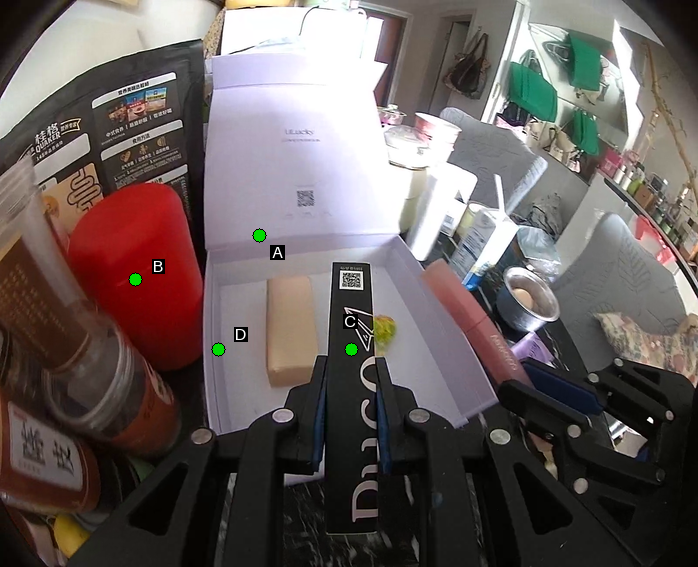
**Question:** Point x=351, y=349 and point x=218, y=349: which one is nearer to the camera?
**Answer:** point x=351, y=349

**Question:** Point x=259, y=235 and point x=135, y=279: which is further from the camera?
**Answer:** point x=259, y=235

